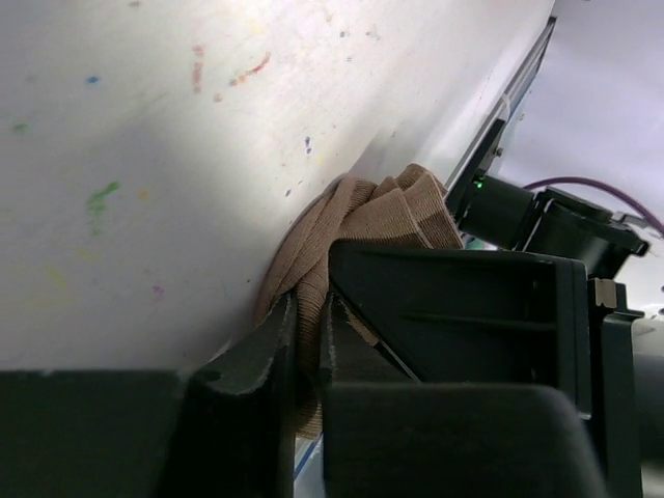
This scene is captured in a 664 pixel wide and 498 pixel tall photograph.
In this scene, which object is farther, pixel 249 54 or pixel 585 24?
pixel 585 24

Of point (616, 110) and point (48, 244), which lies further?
point (616, 110)

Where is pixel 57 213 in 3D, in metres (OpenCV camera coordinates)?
(-0.045, -0.006, 0.067)

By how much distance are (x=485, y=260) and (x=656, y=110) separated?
558 millimetres

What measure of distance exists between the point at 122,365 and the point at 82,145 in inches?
2.18

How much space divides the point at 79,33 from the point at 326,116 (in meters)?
0.080

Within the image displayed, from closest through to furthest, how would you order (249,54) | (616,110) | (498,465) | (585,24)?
(498,465) < (249,54) < (585,24) < (616,110)

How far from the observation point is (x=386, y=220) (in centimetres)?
15.6

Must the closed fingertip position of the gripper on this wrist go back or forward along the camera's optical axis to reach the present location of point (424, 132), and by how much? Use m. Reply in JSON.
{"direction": "forward", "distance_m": 0.082}

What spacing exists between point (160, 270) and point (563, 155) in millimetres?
700

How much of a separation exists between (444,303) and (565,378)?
42mm

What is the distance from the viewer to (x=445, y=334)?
0.138 metres

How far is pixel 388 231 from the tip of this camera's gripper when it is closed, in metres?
0.038

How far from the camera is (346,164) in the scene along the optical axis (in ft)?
0.515

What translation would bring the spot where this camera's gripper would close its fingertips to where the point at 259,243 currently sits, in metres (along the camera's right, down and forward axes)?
(-0.016, -0.020, -0.022)

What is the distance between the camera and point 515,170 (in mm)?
717

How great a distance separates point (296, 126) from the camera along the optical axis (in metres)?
0.116

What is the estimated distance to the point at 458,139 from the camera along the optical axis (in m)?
0.321

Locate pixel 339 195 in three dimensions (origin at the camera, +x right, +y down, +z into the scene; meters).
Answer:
(0.004, -0.021, 0.154)

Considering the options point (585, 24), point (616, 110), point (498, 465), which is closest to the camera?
point (498, 465)

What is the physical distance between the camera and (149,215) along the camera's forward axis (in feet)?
0.276

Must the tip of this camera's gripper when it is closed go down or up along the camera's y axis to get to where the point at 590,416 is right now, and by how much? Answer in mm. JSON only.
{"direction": "down", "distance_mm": 31}

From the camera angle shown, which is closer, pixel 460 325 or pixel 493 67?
pixel 460 325

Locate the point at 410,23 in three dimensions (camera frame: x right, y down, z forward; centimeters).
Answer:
(3.0, -8.6, 15.2)

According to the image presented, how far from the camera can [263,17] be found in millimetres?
87

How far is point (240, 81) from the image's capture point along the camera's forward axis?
0.294 ft
